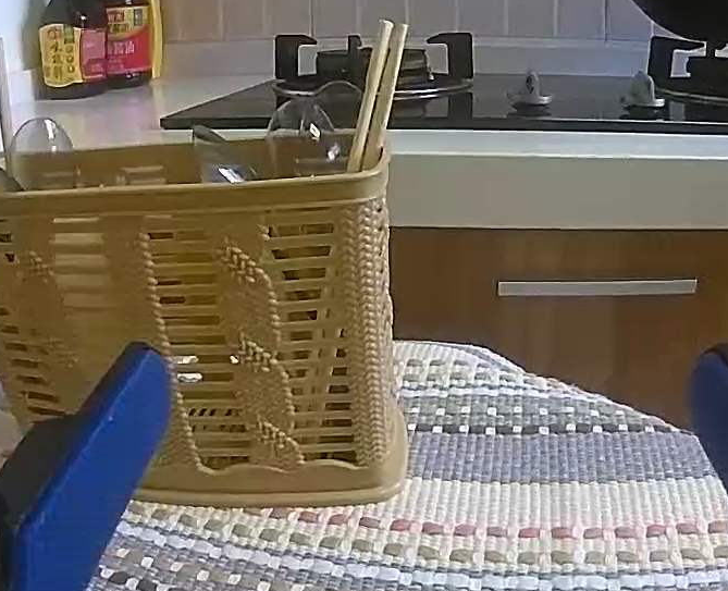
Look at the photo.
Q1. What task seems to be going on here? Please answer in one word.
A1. Grasping

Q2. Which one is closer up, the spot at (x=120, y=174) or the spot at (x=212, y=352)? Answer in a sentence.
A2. Of the spot at (x=120, y=174) and the spot at (x=212, y=352), the lower depth value goes to the spot at (x=212, y=352).

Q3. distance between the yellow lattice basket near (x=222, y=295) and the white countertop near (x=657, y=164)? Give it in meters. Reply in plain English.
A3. Straight-line distance, the yellow lattice basket near (x=222, y=295) to the white countertop near (x=657, y=164): 0.297 m.

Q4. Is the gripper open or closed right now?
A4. The gripper is open.

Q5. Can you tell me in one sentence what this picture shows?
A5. A gripper with blue fingers faces a tan woven-style basket of utensils on a striped woven cloth, with a kitchen counter and a gas stove behind it.

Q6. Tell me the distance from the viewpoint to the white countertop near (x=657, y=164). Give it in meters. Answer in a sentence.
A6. From the lens, the white countertop near (x=657, y=164) is about 0.397 m away.

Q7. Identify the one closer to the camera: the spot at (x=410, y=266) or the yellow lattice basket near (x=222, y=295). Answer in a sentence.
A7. Looking at the spot at (x=410, y=266) and the yellow lattice basket near (x=222, y=295), what sits nearer the lens is the yellow lattice basket near (x=222, y=295).

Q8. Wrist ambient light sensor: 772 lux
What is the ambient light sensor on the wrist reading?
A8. 772 lux

